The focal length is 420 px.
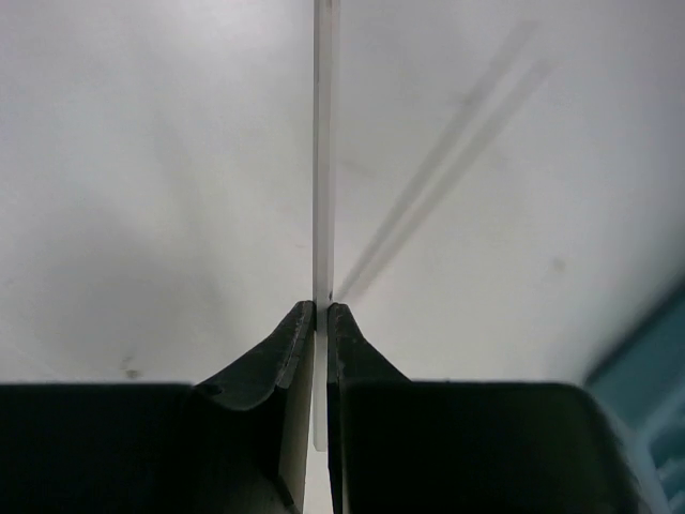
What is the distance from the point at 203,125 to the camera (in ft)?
0.715

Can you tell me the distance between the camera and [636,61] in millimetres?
326

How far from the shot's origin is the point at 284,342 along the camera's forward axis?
0.102m

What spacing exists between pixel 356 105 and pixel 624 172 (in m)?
0.274

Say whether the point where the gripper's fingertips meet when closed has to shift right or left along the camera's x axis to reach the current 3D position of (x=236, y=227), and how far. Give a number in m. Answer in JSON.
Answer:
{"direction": "left", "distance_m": 0.054}

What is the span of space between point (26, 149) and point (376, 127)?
0.183 m

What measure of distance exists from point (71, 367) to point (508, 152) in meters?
0.320

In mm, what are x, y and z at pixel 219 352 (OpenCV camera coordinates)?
(-76, 58, 271)

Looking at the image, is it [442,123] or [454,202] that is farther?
[454,202]

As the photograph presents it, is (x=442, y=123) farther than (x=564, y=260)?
No

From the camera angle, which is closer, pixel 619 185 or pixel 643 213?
pixel 619 185

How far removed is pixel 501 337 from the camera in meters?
0.383

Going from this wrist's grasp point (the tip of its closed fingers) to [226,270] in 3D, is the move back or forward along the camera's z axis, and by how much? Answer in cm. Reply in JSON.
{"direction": "forward", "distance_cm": 10.3}

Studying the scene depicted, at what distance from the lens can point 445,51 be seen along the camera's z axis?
0.258 m

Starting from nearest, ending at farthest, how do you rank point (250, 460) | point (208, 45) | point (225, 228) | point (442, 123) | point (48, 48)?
point (250, 460)
point (48, 48)
point (208, 45)
point (225, 228)
point (442, 123)

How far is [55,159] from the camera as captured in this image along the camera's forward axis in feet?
0.646

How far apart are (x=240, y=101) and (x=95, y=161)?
78 millimetres

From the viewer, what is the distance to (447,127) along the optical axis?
278 millimetres

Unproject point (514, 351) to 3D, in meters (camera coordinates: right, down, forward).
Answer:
(0.169, 0.084, 0.399)

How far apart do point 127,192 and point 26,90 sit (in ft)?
0.193

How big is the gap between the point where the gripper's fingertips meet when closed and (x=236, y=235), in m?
0.116

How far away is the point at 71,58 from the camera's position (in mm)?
186

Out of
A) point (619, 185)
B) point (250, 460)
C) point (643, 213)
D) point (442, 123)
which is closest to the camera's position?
point (250, 460)

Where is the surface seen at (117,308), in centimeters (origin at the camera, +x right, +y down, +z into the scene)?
(-12.5, 2.5, 23.4)

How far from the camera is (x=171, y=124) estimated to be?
21.2cm

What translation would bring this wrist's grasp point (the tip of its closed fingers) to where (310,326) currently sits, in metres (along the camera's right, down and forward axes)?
(-0.002, 0.001, -0.028)

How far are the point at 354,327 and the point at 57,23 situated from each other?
187 mm
